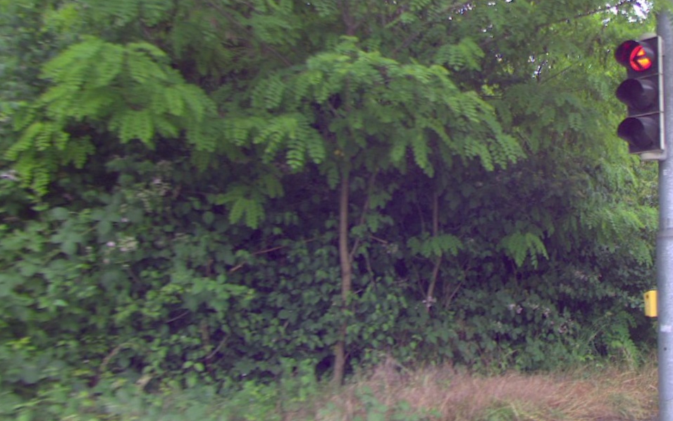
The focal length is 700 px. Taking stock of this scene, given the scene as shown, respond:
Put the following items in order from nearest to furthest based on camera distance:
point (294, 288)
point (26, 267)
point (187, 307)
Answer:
point (26, 267)
point (187, 307)
point (294, 288)

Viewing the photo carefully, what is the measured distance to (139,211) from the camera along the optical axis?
519 cm

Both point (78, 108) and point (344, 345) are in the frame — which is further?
point (344, 345)

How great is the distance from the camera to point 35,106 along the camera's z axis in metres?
5.16

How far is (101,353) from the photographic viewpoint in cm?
545

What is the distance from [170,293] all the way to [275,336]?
104cm

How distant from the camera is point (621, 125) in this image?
4.99 meters

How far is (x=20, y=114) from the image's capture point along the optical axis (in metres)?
5.08

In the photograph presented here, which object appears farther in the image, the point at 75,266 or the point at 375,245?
the point at 375,245

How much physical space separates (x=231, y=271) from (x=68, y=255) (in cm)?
136

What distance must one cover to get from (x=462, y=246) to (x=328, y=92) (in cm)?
228

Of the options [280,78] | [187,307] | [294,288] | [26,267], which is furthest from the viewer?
[294,288]

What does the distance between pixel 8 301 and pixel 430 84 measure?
3.04 metres

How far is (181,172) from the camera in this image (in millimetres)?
5486

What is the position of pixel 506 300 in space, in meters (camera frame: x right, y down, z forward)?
(1.67, 0.85, 6.66)

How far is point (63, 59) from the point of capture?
4.46 m

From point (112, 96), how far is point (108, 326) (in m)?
1.75

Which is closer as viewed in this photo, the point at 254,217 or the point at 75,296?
the point at 75,296

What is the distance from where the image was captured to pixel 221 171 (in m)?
5.72

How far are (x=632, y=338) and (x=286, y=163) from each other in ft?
13.2

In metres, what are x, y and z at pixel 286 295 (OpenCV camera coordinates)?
(-0.42, 0.71, 6.10)

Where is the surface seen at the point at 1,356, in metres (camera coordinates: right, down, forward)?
(-2.04, 0.87, 4.53)

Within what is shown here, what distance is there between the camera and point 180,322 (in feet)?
19.6
